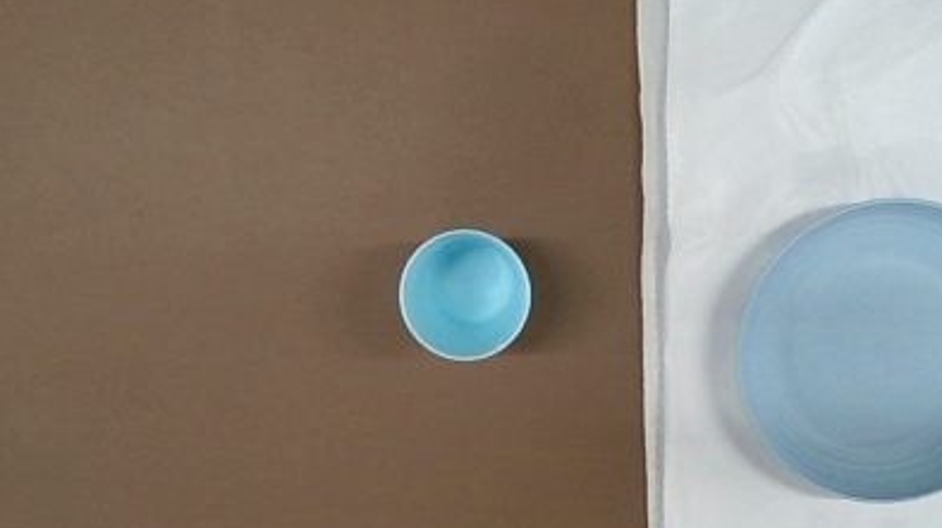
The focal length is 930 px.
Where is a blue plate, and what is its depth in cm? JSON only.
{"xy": [892, 330], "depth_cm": 60.8}
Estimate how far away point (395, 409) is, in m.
0.63
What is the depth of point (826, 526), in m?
0.62
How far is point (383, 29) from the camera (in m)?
0.60
